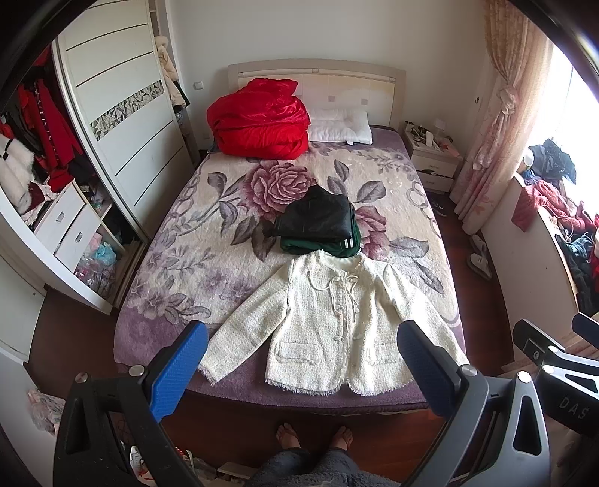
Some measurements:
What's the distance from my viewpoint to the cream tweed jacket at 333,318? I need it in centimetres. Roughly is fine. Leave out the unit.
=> 81
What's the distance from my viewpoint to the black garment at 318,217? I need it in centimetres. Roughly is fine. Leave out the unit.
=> 93
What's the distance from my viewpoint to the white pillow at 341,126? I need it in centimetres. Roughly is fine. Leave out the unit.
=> 157
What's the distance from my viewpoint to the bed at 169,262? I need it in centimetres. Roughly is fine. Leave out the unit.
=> 96
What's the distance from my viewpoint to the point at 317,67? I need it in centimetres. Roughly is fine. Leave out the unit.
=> 140
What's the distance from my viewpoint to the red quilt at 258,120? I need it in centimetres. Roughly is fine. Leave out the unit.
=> 124
